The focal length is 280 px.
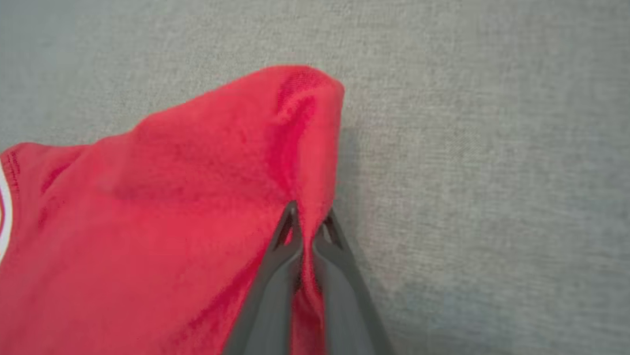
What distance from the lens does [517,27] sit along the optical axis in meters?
0.135

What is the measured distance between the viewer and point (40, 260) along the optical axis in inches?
5.72

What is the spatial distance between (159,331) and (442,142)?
0.485 feet

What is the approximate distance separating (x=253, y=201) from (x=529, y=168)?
11.2 cm

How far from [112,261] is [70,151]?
0.088m

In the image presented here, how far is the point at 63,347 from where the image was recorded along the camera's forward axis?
12.3cm

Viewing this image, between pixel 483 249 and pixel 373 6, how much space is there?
132 millimetres

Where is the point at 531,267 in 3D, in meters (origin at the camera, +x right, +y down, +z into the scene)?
(0.077, 0.032, 0.104)

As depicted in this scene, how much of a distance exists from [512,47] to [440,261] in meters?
0.101

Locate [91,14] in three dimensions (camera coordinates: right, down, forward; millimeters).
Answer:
(-198, -146, 236)

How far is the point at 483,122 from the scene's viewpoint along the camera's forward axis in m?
0.123

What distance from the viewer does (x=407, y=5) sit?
152 millimetres

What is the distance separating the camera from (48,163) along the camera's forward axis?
0.166 meters

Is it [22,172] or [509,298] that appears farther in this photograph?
[22,172]

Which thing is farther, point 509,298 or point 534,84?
point 534,84

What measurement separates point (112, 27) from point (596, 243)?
32.3 centimetres

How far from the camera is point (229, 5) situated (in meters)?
0.187

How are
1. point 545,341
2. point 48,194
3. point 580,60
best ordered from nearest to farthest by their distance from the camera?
1. point 545,341
2. point 580,60
3. point 48,194

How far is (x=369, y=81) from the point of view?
141 mm

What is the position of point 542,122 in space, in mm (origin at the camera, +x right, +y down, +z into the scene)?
(92, -22, 119)

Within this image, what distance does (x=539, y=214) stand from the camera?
108 millimetres

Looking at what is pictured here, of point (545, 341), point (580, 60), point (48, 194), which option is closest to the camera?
point (545, 341)

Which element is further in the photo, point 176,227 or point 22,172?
point 22,172
